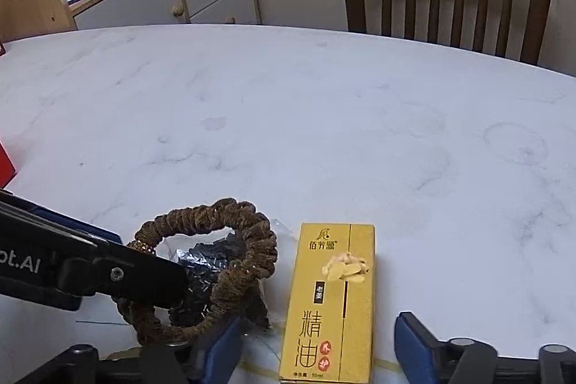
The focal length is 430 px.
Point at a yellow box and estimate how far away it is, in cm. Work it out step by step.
Position in the image: (327, 350)
Opposite edges: (287, 314), (372, 317)
Span in the image = sqrt((372 - 287)**2 + (317 - 314)**2) = 85 px
Actual span ~ 3.0 cm
Depth = focal length * actual span / span in the image = 430 * 3.0 / 85 = 15.2 cm
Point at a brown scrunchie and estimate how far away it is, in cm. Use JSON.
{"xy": [229, 213], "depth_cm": 14.8}
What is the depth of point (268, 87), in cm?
32.3
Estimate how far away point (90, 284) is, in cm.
10.6
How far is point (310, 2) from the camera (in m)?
1.02
